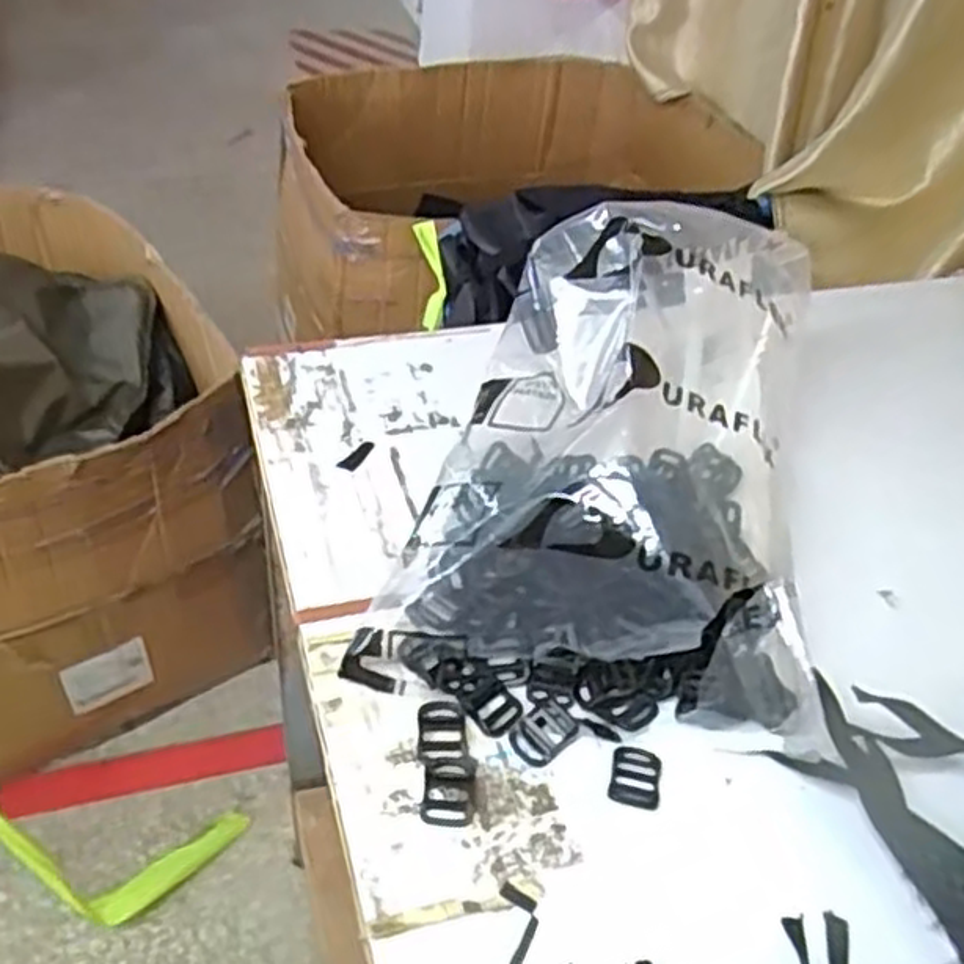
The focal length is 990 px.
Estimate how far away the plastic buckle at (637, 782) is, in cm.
53.4
